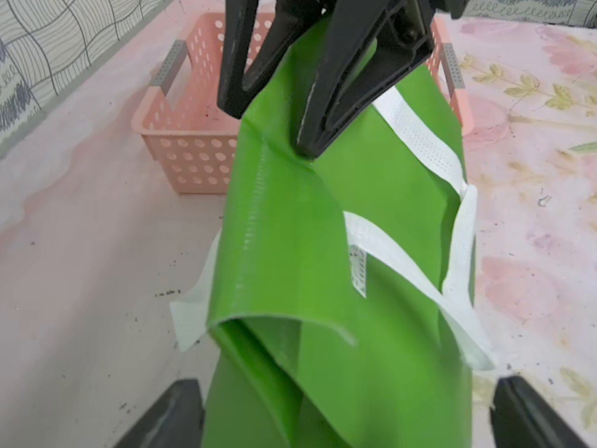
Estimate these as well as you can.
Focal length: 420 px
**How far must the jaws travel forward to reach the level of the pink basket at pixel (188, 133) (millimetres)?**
around 262 mm

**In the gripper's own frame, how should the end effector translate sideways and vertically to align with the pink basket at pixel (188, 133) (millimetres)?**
133 mm to the left, 48 mm down

